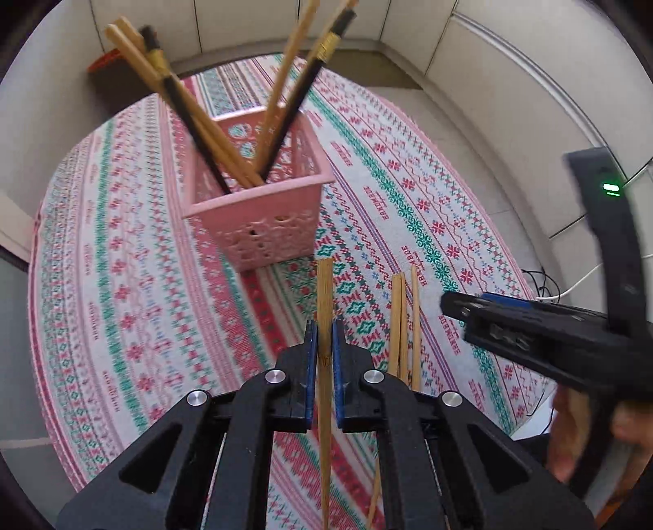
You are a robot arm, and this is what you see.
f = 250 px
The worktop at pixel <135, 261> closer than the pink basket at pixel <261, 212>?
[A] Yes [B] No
B
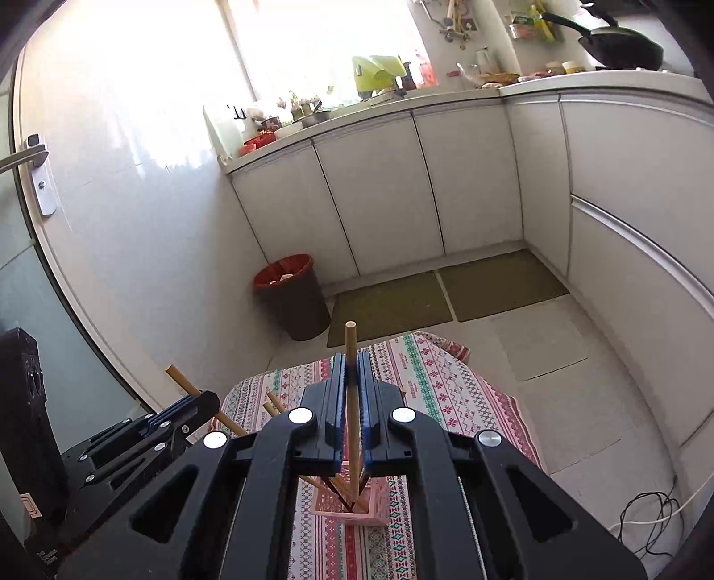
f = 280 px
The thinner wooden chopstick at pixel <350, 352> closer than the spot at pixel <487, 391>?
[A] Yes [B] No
A
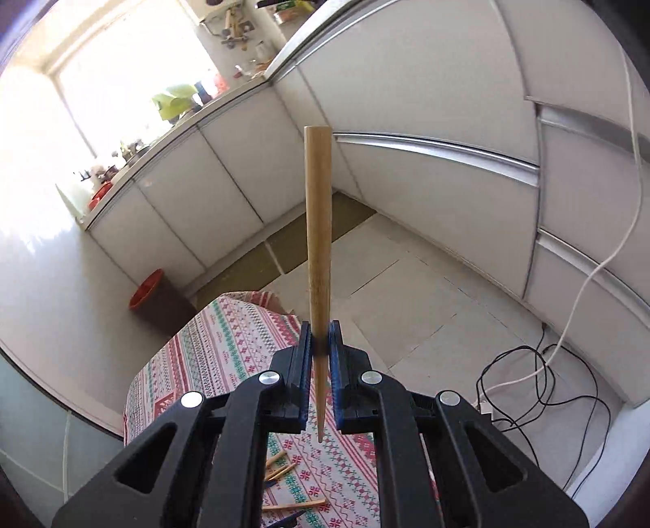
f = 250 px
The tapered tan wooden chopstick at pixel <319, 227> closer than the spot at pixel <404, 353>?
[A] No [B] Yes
B
